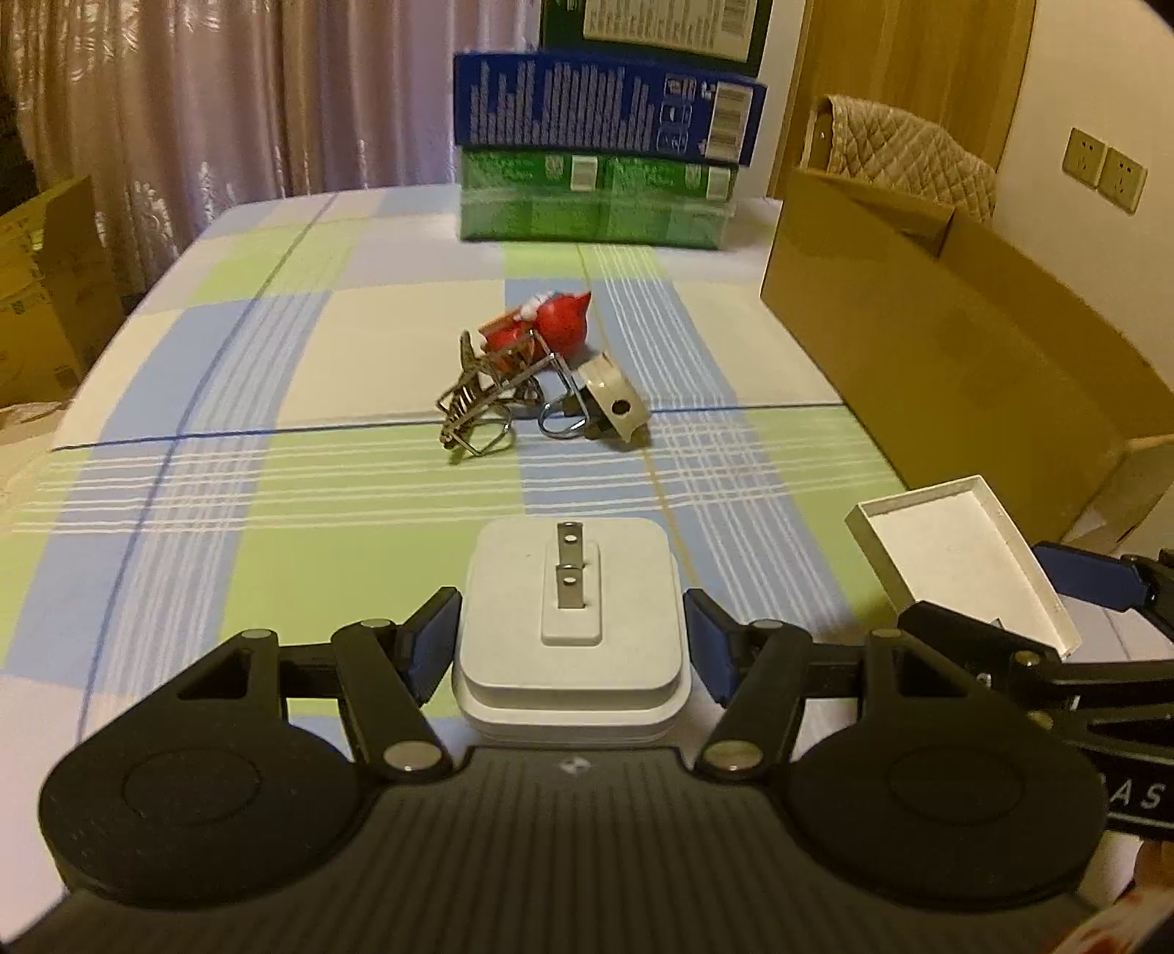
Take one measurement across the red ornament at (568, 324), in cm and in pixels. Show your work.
Physical size ~ 3.3 cm
Edge pixels: (535, 321), (587, 326)
Size in pixels = sqrt((587 - 535)**2 + (326 - 321)**2) = 52 px
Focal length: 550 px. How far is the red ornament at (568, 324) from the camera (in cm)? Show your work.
Depth = focal length * physical size / size in pixels = 550 * 3.3 / 52 = 34.9 cm
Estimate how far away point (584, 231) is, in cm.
49.5
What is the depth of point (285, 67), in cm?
94.7
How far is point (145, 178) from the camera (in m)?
1.04
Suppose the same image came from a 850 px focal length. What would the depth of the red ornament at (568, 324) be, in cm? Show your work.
Depth = focal length * physical size / size in pixels = 850 * 3.3 / 52 = 53.9 cm
